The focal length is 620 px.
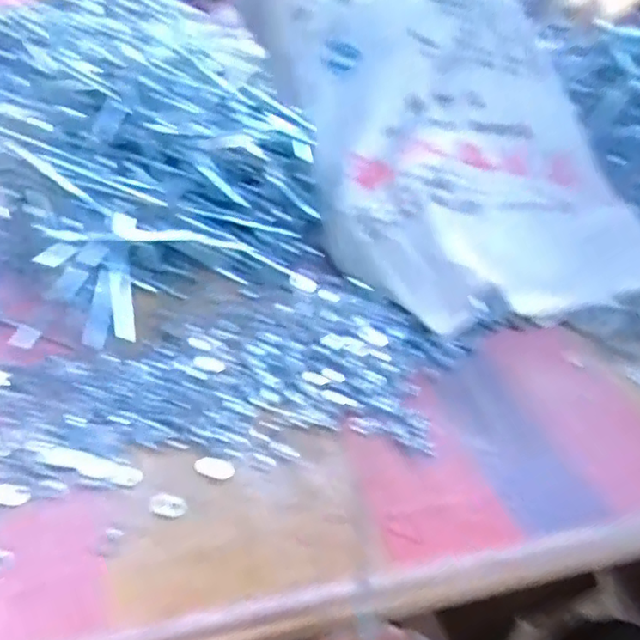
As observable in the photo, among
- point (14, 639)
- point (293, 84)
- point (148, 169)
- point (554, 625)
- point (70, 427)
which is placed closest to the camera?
point (14, 639)

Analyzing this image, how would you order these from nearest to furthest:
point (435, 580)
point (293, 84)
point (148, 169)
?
point (435, 580), point (148, 169), point (293, 84)

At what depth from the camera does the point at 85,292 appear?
2.053ft

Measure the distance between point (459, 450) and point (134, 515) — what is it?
27.4 cm

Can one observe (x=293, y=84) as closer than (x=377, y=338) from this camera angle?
No

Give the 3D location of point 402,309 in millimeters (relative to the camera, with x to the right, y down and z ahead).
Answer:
(86, -11, 648)

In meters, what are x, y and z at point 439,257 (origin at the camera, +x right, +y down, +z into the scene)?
(0.123, -0.065, 0.641)

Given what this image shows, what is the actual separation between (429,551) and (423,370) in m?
0.200

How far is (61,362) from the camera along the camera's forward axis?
1.913ft

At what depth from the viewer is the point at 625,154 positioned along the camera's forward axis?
88.7 centimetres

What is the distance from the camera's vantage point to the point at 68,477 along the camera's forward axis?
49.0 cm

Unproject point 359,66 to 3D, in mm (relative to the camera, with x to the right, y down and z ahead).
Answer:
(51, -326, 797)

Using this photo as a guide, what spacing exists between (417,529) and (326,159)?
1.527 feet

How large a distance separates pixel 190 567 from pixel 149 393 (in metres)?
0.167

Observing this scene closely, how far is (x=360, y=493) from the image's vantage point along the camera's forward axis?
1.641ft

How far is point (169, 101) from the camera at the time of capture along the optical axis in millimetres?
747

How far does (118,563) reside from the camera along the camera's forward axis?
1.436 ft

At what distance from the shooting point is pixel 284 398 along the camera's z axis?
573 mm

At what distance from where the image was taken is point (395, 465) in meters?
0.533

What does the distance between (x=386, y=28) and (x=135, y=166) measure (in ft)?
1.185

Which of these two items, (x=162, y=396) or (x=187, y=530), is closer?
(x=187, y=530)

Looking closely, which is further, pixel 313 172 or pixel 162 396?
pixel 313 172

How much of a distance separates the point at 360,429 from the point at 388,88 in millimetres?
450
